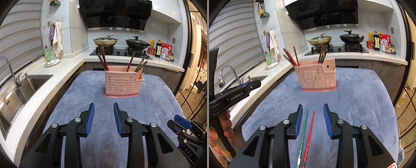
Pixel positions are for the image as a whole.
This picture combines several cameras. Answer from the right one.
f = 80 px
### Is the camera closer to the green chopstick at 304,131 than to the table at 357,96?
Yes

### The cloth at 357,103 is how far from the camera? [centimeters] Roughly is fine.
29 cm, roughly.

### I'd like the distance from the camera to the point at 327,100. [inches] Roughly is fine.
14 in.

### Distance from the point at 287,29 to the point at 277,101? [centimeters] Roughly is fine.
Roughly 93 cm.

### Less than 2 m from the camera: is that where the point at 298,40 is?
Yes

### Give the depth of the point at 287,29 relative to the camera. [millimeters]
It's roughly 796 mm from the lens.

